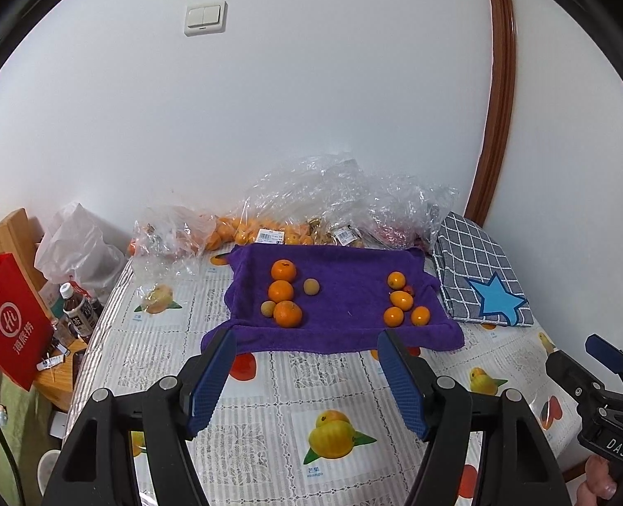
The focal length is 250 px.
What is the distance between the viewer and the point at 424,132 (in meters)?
0.574

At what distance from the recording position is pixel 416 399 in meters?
0.066

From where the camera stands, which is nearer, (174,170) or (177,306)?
(177,306)

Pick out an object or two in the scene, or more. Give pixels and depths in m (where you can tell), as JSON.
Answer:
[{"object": "red paper bag", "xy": [10, 330]}, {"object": "purple towel", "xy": [344, 285], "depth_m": 0.451}]

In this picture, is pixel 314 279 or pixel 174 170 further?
pixel 174 170

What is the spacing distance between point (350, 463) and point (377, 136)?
64.3 centimetres

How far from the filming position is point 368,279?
0.471m

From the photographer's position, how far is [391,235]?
550mm

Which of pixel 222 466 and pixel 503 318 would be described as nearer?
pixel 222 466

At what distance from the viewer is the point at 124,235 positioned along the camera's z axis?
0.559 m

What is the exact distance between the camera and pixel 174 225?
433 millimetres

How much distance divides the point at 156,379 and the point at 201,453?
120 mm

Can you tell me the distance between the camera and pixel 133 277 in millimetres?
408

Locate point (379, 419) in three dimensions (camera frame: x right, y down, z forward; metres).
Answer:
(0.084, 0.201, 0.252)

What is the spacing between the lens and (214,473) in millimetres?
173

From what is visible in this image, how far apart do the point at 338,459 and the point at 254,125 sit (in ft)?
1.987

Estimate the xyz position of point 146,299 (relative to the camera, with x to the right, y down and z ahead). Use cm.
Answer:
(-27.7, 7.5, 35.5)

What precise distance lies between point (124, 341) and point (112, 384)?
78mm
